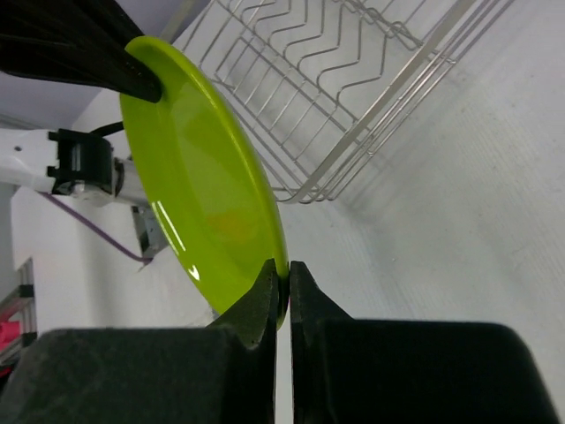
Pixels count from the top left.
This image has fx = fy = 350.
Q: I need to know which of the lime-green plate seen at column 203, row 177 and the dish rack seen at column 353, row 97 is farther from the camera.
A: The dish rack is the more distant one.
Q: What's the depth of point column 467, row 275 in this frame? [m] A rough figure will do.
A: Around 0.30 m.
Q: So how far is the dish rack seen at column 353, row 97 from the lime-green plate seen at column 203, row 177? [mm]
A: Straight line: 256 mm.
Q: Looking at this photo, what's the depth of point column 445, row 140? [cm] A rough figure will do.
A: 33 cm from the camera.
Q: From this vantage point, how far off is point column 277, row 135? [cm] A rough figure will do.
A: Maybe 44 cm.
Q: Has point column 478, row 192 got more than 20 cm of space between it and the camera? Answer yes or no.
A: yes
